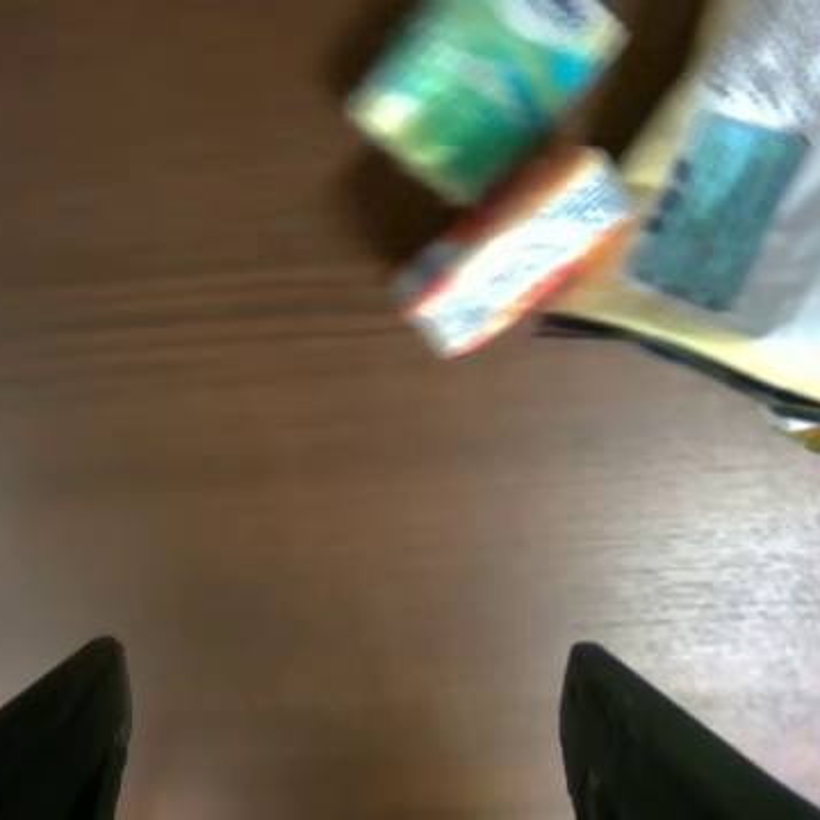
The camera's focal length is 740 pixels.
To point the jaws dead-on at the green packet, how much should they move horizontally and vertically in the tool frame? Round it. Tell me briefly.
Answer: 5 cm to the right and 7 cm up.
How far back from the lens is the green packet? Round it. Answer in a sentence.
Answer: That's 24 cm.
